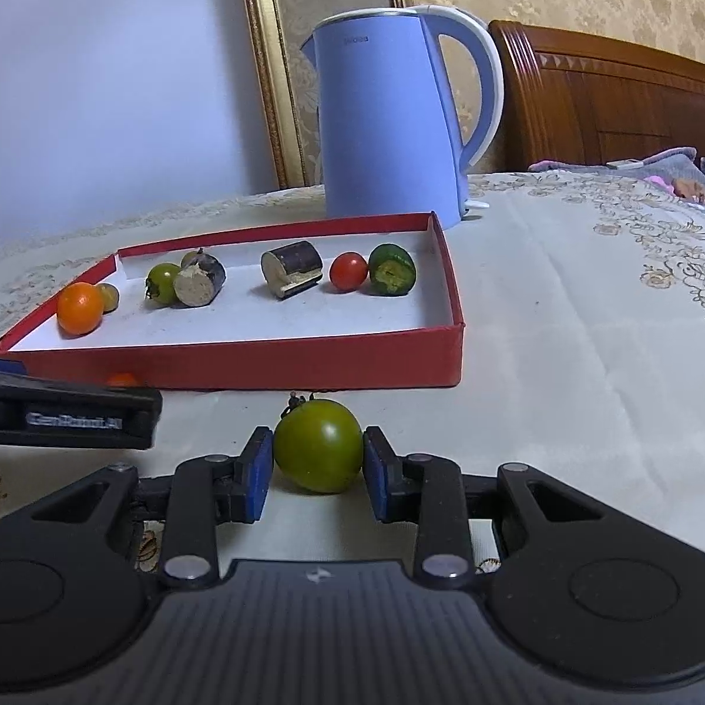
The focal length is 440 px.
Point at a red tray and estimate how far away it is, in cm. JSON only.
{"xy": [385, 345], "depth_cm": 19.9}
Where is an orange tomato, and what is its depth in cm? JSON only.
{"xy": [81, 300], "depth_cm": 31.8}
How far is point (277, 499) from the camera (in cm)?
15.2
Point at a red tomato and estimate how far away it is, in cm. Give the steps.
Pixel: (349, 271)
Opposite edges: (334, 285), (362, 257)
Span in the image = sqrt((362 - 334)^2 + (285 - 257)^2) = 40 px
Actual span ≈ 2.8 cm
Distance from the camera = focal length * actual span / span in the image = 440 * 2.8 / 40 = 30.8 cm
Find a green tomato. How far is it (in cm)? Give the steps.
Pixel: (316, 440)
Opposite edges: (318, 399), (318, 492)
Span in the image = 492 - 399 = 93 px
Actual span ≈ 3.1 cm
Distance from the camera = focal length * actual span / span in the image = 440 * 3.1 / 93 = 14.7 cm
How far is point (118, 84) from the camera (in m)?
0.958
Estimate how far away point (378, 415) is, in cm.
19.9
